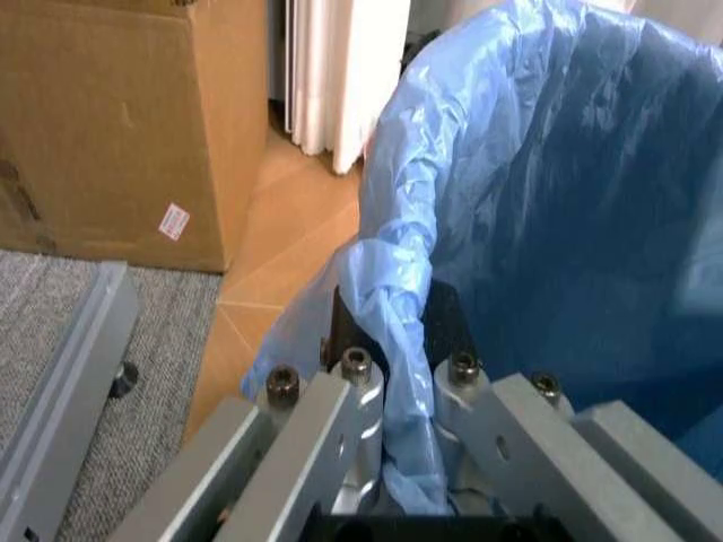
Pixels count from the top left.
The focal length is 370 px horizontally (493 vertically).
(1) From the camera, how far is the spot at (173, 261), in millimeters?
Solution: About 546 millimeters
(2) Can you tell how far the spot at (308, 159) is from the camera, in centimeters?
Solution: About 77.6 centimeters
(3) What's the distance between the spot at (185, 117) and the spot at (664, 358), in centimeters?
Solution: About 46.8 centimeters
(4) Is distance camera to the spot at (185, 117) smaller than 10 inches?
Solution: No
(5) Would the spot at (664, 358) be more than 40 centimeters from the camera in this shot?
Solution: No
